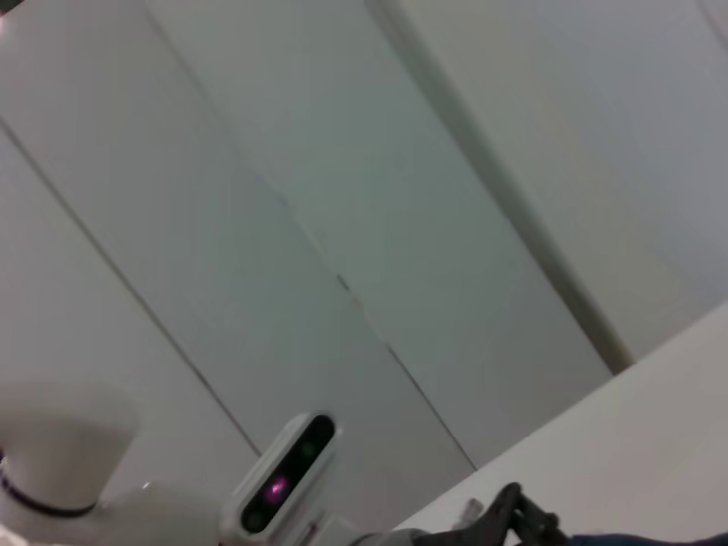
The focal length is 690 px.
<question>Estimate the true distance between the spot at [155, 302] and the spot at [451, 329]. Answer in metres.</question>
<answer>0.61</answer>
<question>What is the distance between the camera and the spot at [243, 473]? Answer in metres.</question>
<answer>1.47</answer>
<question>Please report the distance between the lens and the spot at [99, 289]. Answer in metres.</question>
<answer>1.40</answer>
<question>The spot at [155, 302] is how far from the camera? Answer in metres.</question>
<answer>1.41</answer>
<question>From where this photo was taken, how far away is the spot at [156, 413]? Answer in metres.</question>
<answer>1.45</answer>
